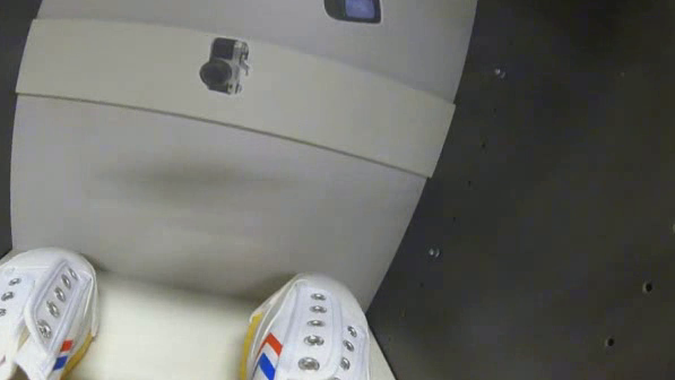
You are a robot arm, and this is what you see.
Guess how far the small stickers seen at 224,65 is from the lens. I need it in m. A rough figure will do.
Close to 0.25 meters.
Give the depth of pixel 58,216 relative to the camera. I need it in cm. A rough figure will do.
Around 24 centimeters.
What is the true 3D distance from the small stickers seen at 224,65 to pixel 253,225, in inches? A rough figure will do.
Close to 6 inches.
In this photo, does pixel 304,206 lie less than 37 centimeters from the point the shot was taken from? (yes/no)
Yes.
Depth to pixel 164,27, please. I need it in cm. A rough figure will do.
Close to 23 centimeters.
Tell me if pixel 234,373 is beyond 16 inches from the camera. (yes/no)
No.
